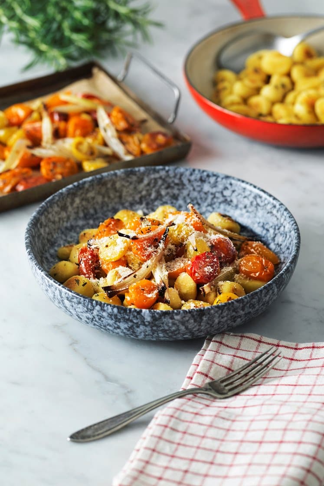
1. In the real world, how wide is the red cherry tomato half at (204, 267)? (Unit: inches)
Somewhere near 1.1 inches.
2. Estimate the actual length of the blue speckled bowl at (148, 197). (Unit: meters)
Probably 0.245 meters.
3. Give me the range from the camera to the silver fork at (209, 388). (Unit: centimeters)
It's roughly 68.0 centimeters from the lens.
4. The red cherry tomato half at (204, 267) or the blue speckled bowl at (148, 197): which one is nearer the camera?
The red cherry tomato half is the nearer one.
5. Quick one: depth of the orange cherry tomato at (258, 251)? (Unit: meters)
Somewhere near 0.785 meters.
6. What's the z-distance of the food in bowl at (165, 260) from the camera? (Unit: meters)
That's 0.761 meters.
